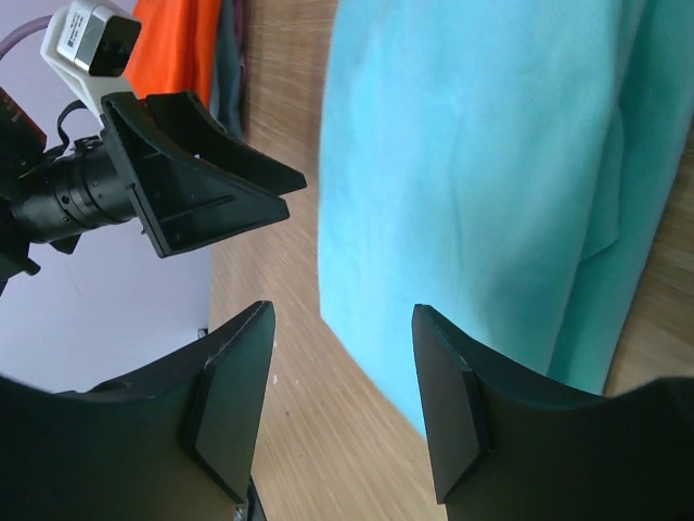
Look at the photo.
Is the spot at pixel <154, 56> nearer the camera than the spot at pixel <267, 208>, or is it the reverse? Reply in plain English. Weighing the spot at pixel <154, 56> against the spot at pixel <267, 208> for camera distance, the nearer is the spot at pixel <267, 208>.
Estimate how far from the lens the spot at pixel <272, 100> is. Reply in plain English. Measured from the camera, the spot at pixel <272, 100> is 44.2 cm away.
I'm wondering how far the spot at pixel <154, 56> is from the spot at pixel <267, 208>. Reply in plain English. A string stretched from the spot at pixel <267, 208> to the spot at pixel <154, 56> would measure 34.3 cm.
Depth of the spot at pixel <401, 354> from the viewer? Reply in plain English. The depth at the spot at pixel <401, 354> is 22.2 cm.
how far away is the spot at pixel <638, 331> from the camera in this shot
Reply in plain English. Measured from the camera, the spot at pixel <638, 331> is 14.7 cm away.
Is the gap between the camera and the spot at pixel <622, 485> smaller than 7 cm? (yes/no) Yes.
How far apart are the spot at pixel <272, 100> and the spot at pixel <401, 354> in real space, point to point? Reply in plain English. In the real scene, the spot at pixel <272, 100> and the spot at pixel <401, 354> are separated by 32.6 cm, point to point.
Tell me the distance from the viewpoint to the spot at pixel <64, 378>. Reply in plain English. Along the camera's viewing axis, the spot at pixel <64, 378> is 81.6 cm out.
